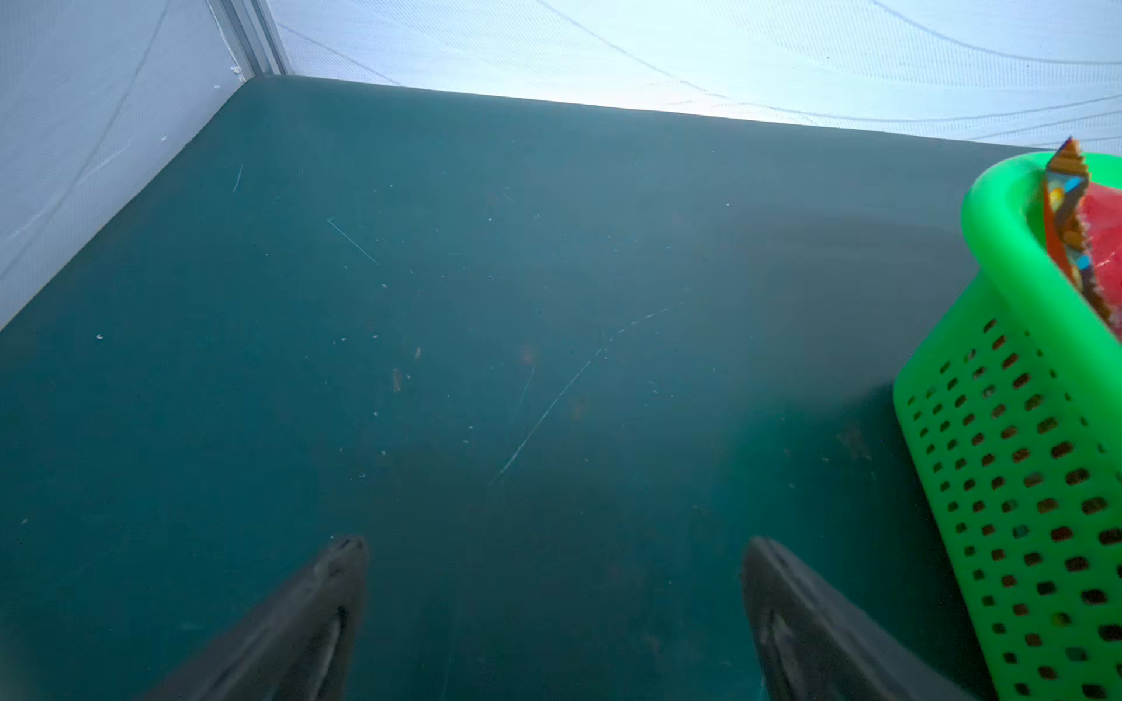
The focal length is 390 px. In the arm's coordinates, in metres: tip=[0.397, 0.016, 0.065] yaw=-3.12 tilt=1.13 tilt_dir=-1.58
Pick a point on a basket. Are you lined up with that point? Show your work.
Basket: at (1001, 424)
Spot straight below the gripper: (545, 598)
Gap right in the picture ≈ 0.150 m
Gap up in the picture ≈ 0.041 m
Picture right, in the arm's axes = (cos(yaw), sin(yaw)) = (cos(-3.12), sin(-3.12)) = (-1.000, -0.022)
Picture up, in the arm's axes = (-sin(yaw), cos(yaw)) = (0.022, -1.000)
Move = gap right × picture right + gap up × picture up = 0.150 × (-1.000, -0.022) + 0.041 × (0.022, -1.000) = (-0.149, -0.044) m
Goal = tip + move = (0.397, 0.016) + (-0.149, -0.044) = (0.248, -0.028) m
Length of the move = √((-0.149)² + (-0.044)²) = 0.155 m
Lined up (within 0.02 m)? 0.155 ≥ 0.02, so no
